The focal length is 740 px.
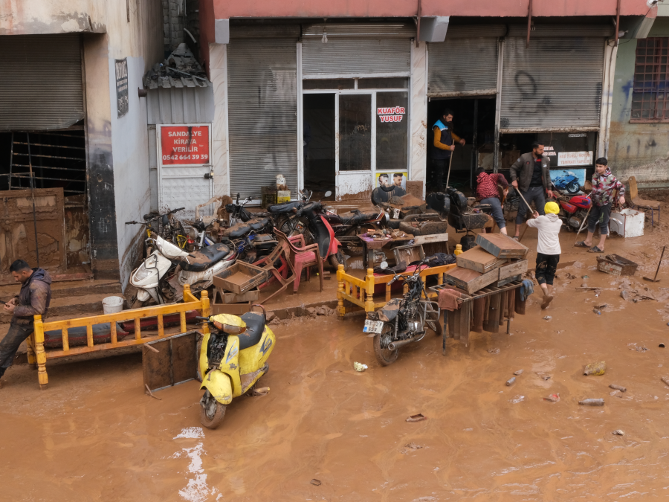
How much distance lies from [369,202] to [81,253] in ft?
20.5

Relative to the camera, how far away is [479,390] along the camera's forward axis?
8201mm

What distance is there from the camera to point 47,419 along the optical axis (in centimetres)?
771

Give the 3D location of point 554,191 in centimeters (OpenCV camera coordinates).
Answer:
(419, -113, 1421)

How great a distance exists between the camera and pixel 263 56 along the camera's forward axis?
1390 centimetres

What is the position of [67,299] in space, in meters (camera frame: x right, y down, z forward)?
(-3.63, 0.66, 10.02)

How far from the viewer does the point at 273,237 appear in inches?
437

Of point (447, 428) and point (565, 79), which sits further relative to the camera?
point (565, 79)

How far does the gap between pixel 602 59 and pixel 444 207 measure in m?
5.40

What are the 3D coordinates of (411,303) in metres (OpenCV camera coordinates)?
(0.91, 0.62, 8.83)

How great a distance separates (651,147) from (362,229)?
797 centimetres

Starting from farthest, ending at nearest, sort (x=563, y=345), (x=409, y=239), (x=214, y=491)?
1. (x=409, y=239)
2. (x=563, y=345)
3. (x=214, y=491)

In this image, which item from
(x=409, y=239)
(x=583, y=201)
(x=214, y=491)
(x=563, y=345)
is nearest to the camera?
(x=214, y=491)

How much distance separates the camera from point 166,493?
6431 millimetres

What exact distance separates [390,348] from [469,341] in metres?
1.27

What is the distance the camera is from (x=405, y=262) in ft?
36.4

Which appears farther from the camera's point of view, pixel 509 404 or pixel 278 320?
pixel 278 320

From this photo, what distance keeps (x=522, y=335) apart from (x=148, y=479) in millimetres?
5141

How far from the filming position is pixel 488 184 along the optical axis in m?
13.0

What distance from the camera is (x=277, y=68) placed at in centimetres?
1401

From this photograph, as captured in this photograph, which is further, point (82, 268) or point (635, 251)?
point (635, 251)

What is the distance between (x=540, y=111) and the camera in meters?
15.1

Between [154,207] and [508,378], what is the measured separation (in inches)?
323
